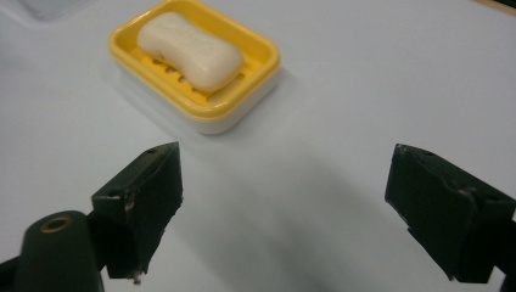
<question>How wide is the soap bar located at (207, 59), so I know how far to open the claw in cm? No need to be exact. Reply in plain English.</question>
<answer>Best guess: 4 cm.</answer>
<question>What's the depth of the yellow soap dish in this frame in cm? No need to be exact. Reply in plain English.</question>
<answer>Roughly 18 cm.</answer>
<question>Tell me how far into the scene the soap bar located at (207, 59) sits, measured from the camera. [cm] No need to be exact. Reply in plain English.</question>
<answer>I'd estimate 20 cm.</answer>
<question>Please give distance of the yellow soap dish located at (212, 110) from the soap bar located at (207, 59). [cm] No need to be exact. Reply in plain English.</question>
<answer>5 cm</answer>
